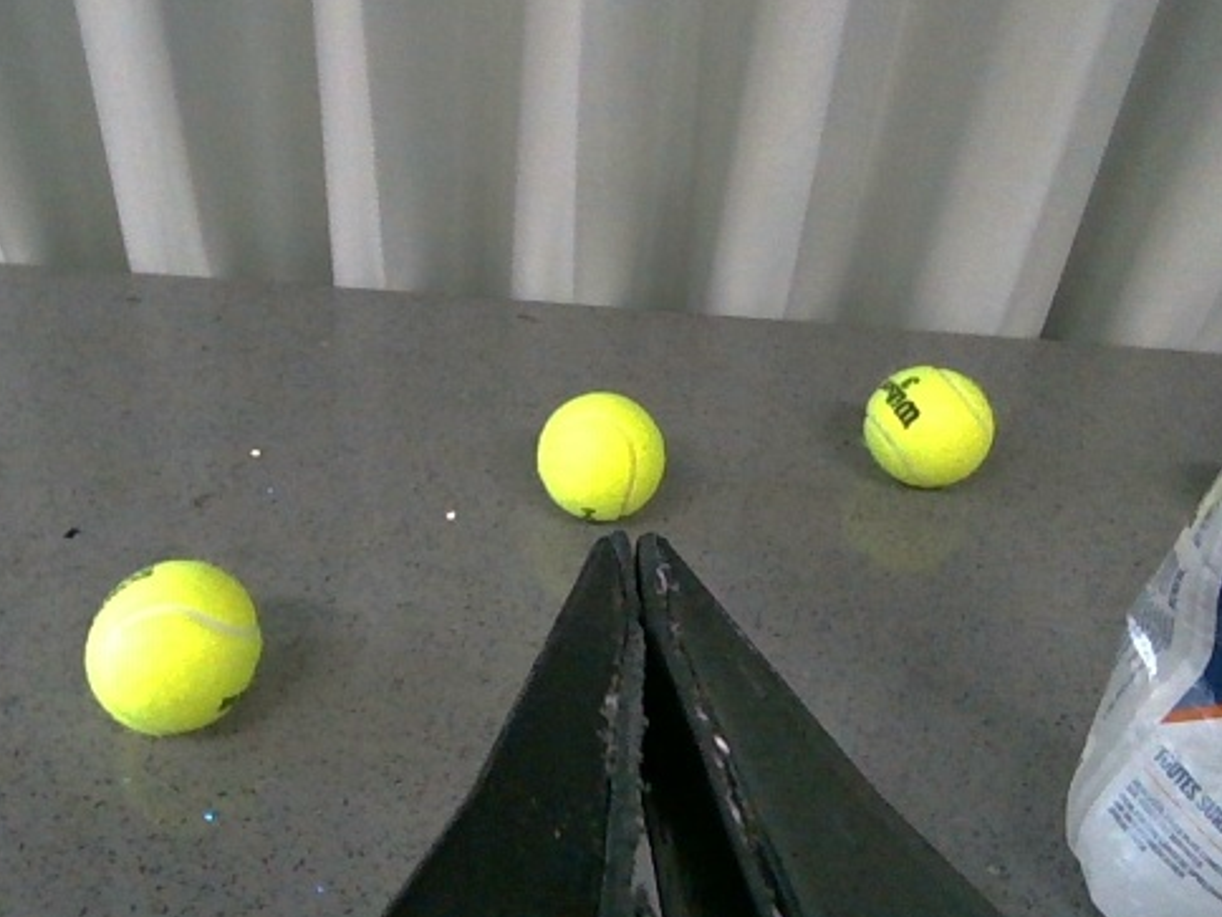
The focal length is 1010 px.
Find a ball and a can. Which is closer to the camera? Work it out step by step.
Ball: at (175, 637), depth: about 39.0 cm
Can: at (1200, 791), depth: about 32.3 cm
Comparison: 32.3 < 39.0
Answer: can
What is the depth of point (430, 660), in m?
0.46
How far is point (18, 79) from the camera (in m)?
0.72
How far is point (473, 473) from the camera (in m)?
0.58
